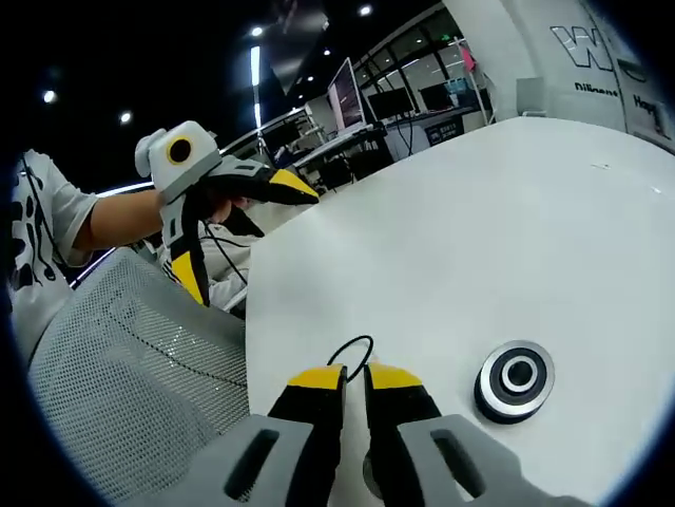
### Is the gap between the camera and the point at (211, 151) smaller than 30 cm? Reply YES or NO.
YES

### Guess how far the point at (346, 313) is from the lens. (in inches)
Roughly 7.3 in

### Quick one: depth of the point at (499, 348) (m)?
Roughly 0.089 m

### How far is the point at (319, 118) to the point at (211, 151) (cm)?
Roughly 477.5 cm

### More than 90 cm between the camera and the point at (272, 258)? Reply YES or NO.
NO

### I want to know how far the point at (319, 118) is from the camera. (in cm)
Roughly 399.5 cm

